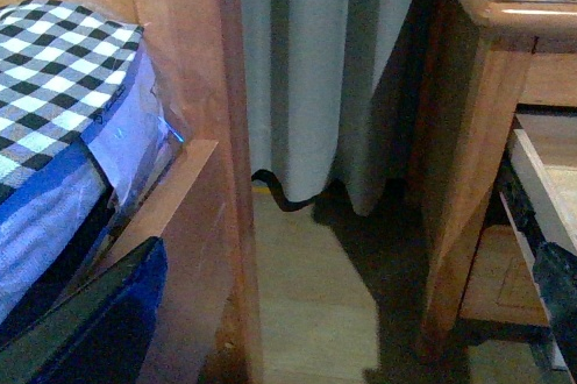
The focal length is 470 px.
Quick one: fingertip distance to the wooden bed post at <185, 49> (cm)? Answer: 26.4cm
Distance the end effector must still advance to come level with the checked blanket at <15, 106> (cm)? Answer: 12.8cm
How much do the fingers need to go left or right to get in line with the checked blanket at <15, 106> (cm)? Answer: 14.9cm to the left
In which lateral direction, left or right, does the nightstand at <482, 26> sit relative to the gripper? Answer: Right
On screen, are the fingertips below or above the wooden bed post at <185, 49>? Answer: Below
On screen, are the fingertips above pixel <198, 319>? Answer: Yes
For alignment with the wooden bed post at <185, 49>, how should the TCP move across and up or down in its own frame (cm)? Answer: 9.4cm to the left, 2.7cm down
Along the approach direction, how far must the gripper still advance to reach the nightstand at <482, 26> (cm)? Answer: 30.7cm
